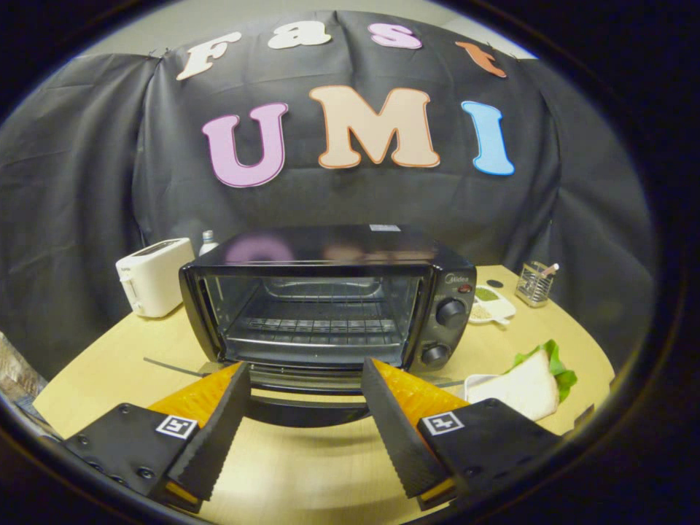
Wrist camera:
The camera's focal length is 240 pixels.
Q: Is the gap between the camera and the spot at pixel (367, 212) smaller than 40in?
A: yep
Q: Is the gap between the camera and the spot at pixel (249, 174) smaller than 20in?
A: nope
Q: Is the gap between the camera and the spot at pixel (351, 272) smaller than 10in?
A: yep
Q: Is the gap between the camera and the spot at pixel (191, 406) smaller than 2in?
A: nope
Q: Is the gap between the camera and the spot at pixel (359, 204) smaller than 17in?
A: nope
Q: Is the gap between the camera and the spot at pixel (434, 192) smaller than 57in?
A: yep
